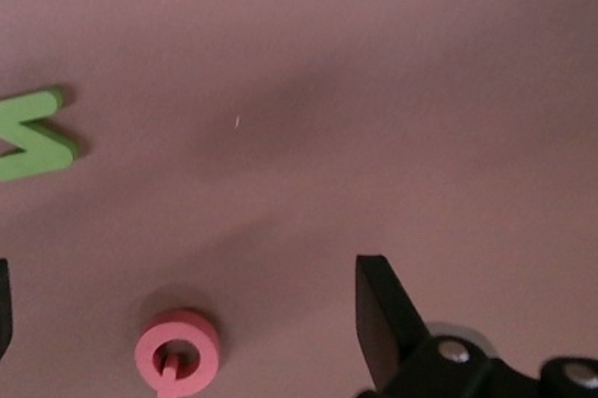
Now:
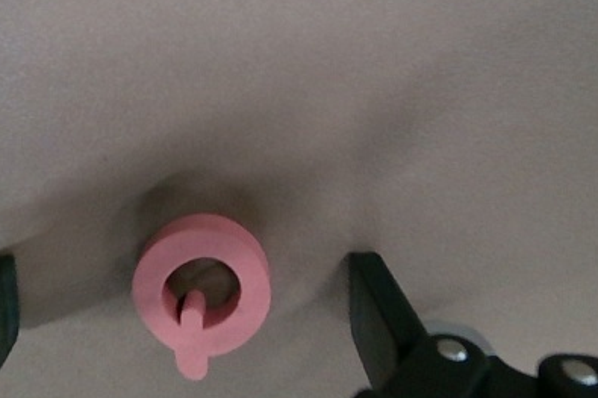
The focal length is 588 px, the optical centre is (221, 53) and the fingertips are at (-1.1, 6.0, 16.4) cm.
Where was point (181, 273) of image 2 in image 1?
[165, 347]
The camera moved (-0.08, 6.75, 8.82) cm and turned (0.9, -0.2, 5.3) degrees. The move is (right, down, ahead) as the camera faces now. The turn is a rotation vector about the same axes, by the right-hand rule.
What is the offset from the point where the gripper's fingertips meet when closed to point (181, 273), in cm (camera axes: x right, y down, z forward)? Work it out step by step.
In image 1: (165, 347)
Lens distortion: small
Corrected for the turn = (165, 347) rotated by (-0.9, 0.2, -5.3) degrees = (195, 362)
Parallax in y = 362 − 273 = 89 px
Pixels from centre = 362 − 53 = 309 px
Depth = (focal length × move down − pixels from centre × move ahead) / parallax = (588 × 6.75 − 309 × 8.82) / 89 = (3969 − 2725.38) / 89 = 1243.62 / 89 = 14.0 cm
Right of the camera = (x − centre x) × depth / focal length = (181 − 221) × 14.0 / 588 = -1.0 cm
Down from the camera = (y − centre y) × depth / focal length = (273 − 53) × 14.0 / 588 = 5.2 cm
From the fingertips = (right, down, depth) − fingertips = (-1.0, 5.2, 14.0) − (-1.1, 6.0, 16.4) = (0.1, -0.8, -2.4) cm
Is that point where the fingertips would close? maybe
